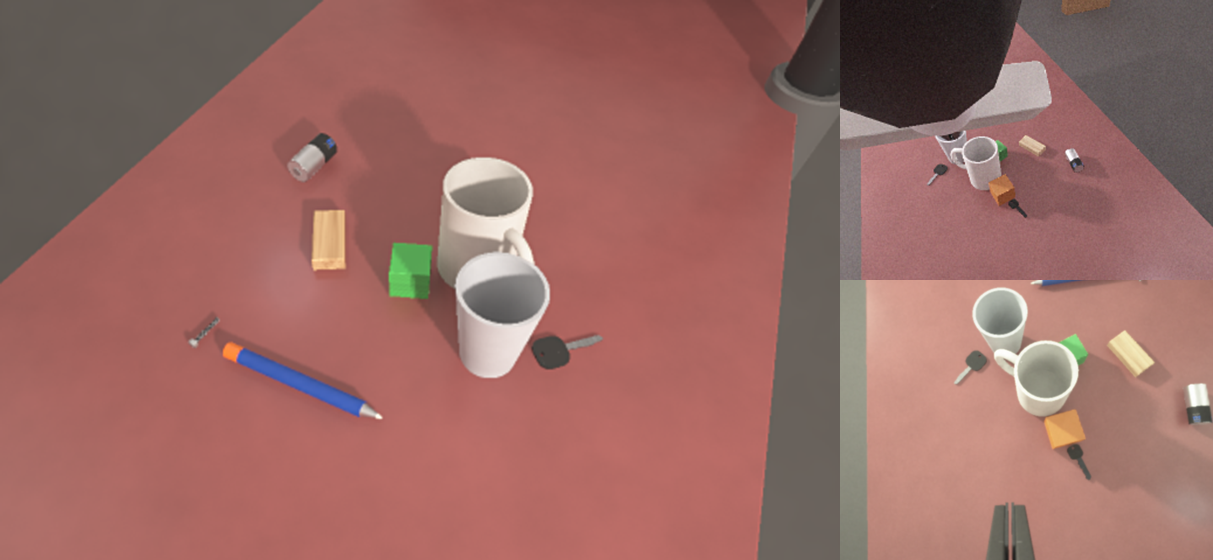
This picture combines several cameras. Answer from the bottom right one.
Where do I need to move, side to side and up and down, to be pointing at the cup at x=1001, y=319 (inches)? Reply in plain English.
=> Just 0.3 inches left and 1.2 inches up.
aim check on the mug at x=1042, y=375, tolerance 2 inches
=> No.
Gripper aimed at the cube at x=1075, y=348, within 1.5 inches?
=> No.
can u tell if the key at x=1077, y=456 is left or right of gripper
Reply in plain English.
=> Right.
